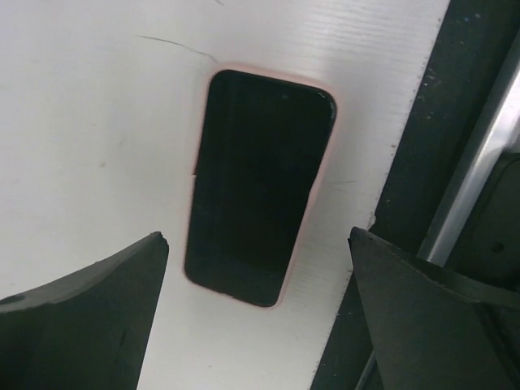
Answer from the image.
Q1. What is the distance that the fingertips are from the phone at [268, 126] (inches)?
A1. approx. 2.5 inches

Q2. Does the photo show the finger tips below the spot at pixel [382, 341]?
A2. no

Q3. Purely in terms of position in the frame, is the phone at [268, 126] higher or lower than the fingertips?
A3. higher

